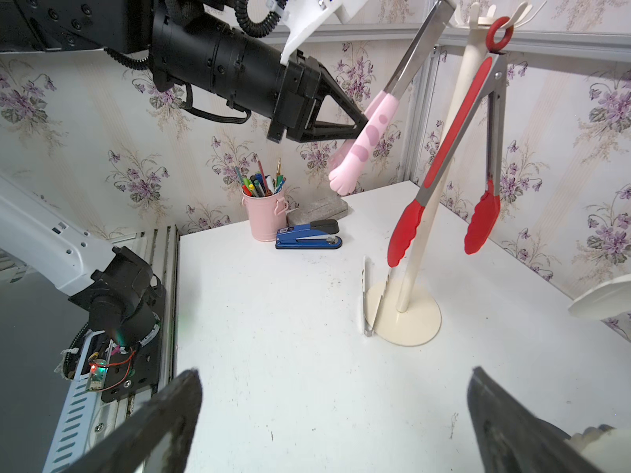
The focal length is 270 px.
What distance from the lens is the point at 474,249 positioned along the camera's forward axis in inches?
14.04

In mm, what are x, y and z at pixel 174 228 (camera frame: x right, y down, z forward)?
(-362, -19, 710)

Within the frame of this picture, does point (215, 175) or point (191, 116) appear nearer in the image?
point (191, 116)

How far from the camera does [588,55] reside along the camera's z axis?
0.407 meters

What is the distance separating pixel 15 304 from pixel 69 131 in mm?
326

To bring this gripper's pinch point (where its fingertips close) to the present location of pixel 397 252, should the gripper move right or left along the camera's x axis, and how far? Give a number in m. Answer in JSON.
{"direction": "right", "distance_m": 0.102}

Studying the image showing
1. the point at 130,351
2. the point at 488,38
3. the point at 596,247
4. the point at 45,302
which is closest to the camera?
the point at 488,38

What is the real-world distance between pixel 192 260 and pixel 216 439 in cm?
35.7

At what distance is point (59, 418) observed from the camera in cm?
38.2

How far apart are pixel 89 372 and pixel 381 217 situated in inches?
25.56

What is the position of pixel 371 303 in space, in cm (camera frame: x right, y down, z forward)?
(10.9, 11.9, 50.4)

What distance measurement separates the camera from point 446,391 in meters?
0.379

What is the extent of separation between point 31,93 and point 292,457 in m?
0.713

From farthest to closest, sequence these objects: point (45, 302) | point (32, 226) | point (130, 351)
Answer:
point (45, 302) → point (130, 351) → point (32, 226)

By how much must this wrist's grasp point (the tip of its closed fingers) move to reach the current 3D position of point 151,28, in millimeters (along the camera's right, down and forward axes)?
(-138, -207, 126)

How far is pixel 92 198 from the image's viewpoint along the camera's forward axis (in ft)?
2.065

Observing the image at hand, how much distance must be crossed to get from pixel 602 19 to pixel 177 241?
93.3cm

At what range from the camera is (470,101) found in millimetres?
244

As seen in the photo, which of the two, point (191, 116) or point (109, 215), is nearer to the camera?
point (191, 116)

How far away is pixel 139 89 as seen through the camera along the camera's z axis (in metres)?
0.555

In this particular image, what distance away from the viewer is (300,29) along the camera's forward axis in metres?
0.220

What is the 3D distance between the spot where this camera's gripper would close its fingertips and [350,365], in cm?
35.4

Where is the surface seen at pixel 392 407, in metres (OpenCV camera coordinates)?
(0.110, 0.224, 0.368)

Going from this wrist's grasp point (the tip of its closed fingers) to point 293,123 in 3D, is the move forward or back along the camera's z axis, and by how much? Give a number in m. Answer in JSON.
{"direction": "forward", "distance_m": 0.164}

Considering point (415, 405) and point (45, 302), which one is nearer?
point (415, 405)

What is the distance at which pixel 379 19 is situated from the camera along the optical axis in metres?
0.627

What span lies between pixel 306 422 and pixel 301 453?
0.032 m
